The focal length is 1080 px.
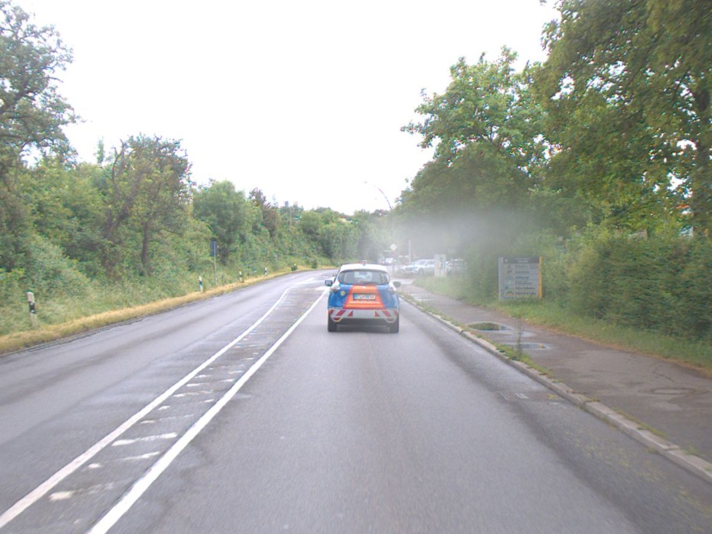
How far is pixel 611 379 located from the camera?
13.8 meters

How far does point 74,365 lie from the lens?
1762cm

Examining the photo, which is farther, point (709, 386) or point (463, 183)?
point (463, 183)

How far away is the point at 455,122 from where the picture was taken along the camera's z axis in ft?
141

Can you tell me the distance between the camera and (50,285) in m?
38.3

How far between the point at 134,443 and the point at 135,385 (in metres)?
4.77

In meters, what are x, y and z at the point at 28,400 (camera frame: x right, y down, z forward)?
(-3.85, 1.50, 12.77)

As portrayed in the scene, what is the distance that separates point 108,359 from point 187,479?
1119cm

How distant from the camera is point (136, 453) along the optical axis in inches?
347

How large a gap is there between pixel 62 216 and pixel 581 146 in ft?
93.2

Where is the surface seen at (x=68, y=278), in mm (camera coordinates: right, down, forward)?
(-10643, 405, 40076)

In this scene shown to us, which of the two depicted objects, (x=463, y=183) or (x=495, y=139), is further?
(x=463, y=183)

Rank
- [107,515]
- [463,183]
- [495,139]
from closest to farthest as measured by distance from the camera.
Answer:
[107,515] → [495,139] → [463,183]

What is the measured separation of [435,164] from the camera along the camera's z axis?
142 feet

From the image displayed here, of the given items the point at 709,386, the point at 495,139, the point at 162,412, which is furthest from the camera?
the point at 495,139

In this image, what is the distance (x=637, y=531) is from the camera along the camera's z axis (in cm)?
637

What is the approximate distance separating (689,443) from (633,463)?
83cm

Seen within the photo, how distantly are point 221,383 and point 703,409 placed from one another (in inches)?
239

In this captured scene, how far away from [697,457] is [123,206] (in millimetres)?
41434

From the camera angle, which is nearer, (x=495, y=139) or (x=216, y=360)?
(x=216, y=360)

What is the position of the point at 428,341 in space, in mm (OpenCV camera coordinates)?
(1472, 1440, 21658)

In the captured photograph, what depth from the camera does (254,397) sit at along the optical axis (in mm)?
12346

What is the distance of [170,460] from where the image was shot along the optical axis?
27.5 feet
